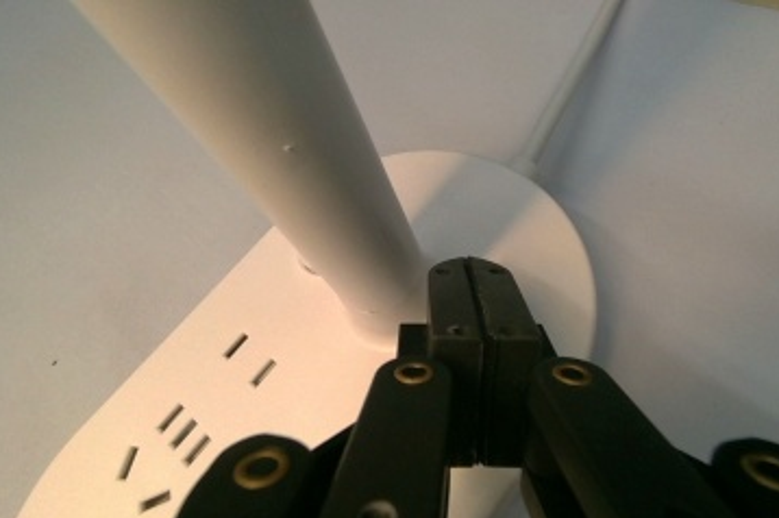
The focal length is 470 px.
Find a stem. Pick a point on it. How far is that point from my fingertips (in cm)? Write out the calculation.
Where the fingertips would meet: at (454, 288), depth: about 11.2 cm
Stem: at (273, 142), depth: about 6.1 cm
Forward = object depth - fingertip depth = 6.1 - 11.2 = -5.1 cm
Right of the fingertips: about -2.7 cm
Down from the fingertips: about -2.2 cm
Straight-line distance = sqrt(forward^2 + right^2 + down^2) = sqrt((-5.1)^2 + (-2.7)^2 + (-2.2)^2) = 6.2 cm
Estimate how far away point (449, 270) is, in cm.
9.4
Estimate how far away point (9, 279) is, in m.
0.209
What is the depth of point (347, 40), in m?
0.232
